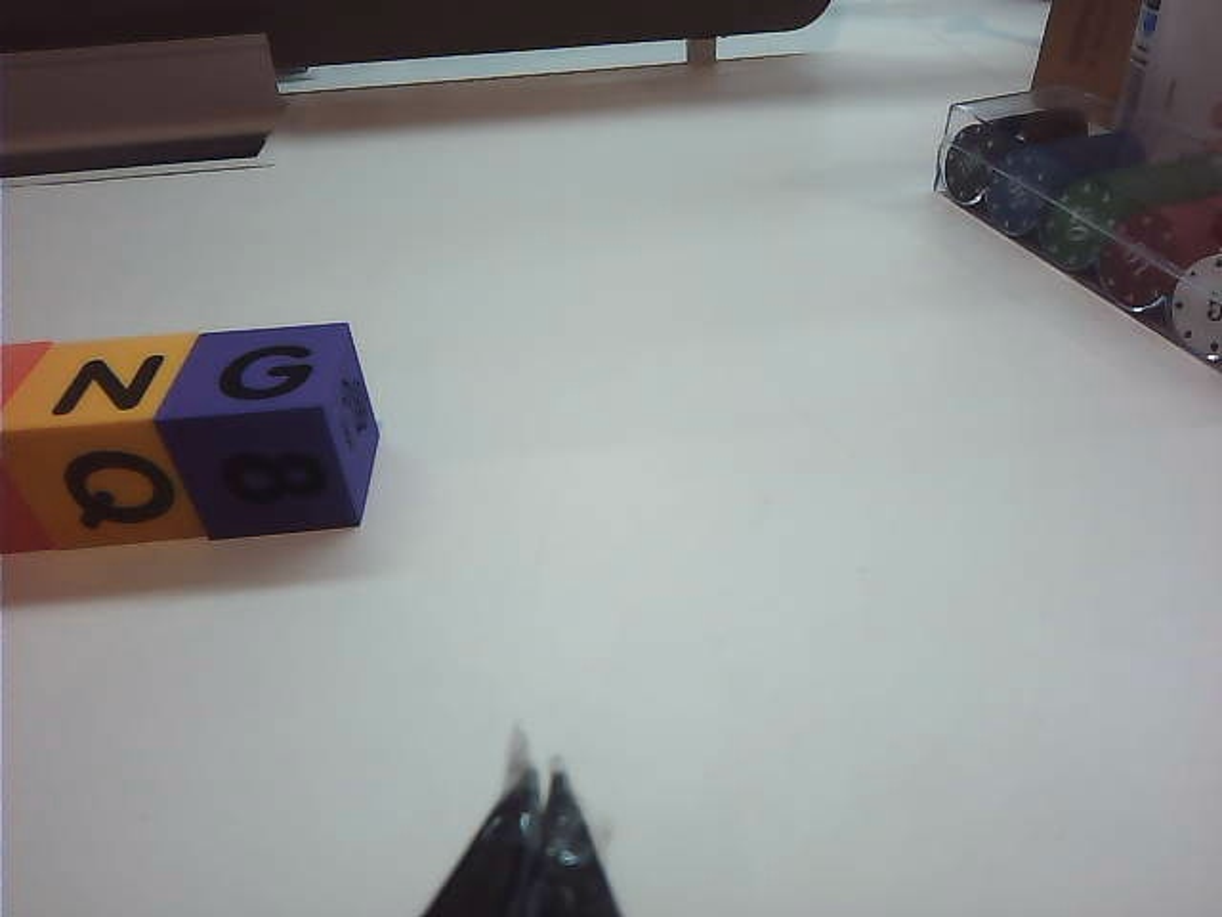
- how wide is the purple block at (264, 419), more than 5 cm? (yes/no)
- yes
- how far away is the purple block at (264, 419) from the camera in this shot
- 26.7 cm, roughly.
